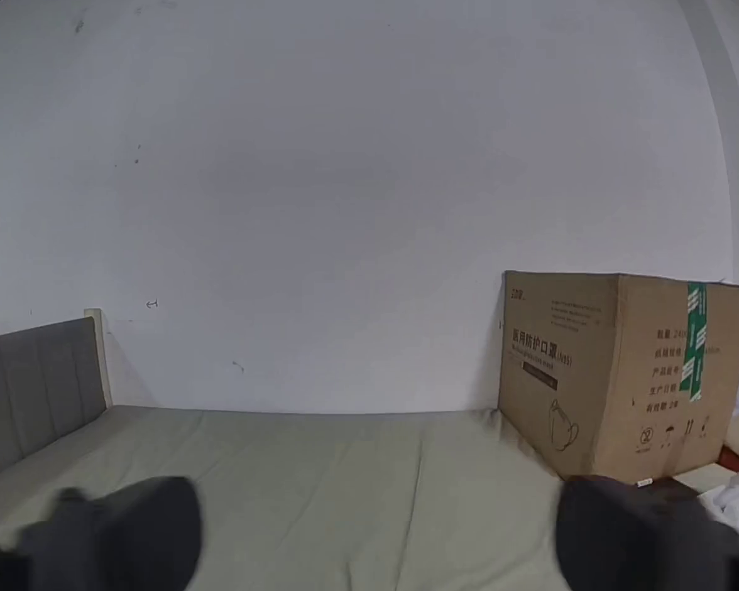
Does point (362, 41) appear closer to the camera than point (633, 409) in this picture? Answer in JSON.
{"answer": false}
Depth of point (127, 74) from the viewer, in centimeters? No need to be exact. Answer in JSON.
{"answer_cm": 108}
Tell me the distance from the camera to point (362, 273). Use centimeters. No need to be exact. Answer in JSON.
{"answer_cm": 116}
Say the depth of point (299, 430). Use centimeters. No need to be exact. Answer in JSON.
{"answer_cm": 102}
Along the viewing direction, how far away is point (349, 193), in centimeters? No need to be exact. Answer in JSON.
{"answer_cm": 115}
how about point (312, 54), is it farther than 50 cm from the camera
Answer in JSON.
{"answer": true}
